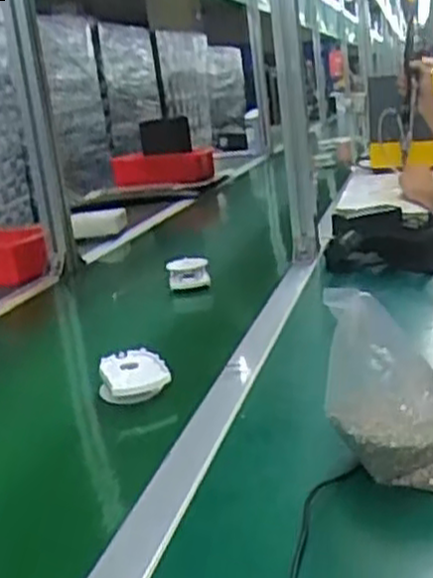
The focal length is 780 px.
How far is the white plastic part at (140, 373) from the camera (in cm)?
77.7
